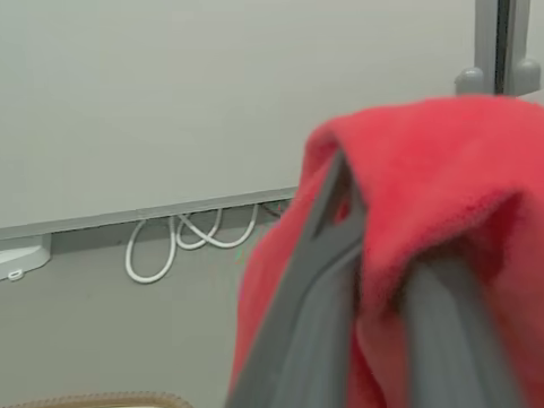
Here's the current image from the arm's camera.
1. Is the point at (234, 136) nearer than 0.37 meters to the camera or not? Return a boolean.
False
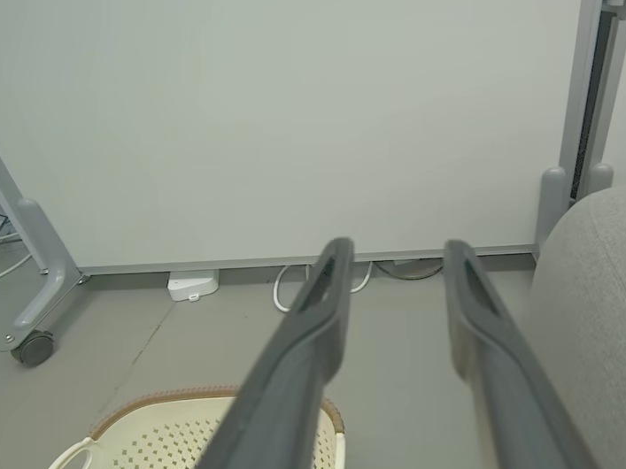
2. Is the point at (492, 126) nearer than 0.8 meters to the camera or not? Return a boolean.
True
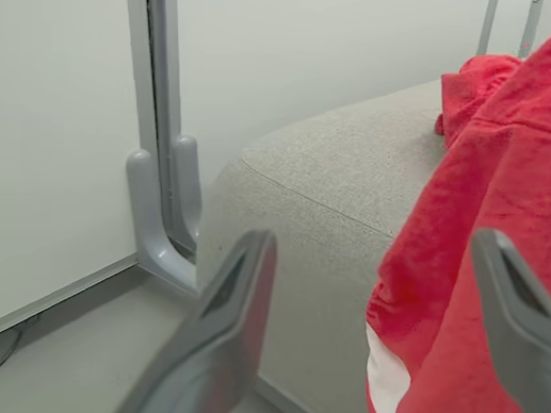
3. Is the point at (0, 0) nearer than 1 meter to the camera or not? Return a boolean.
True
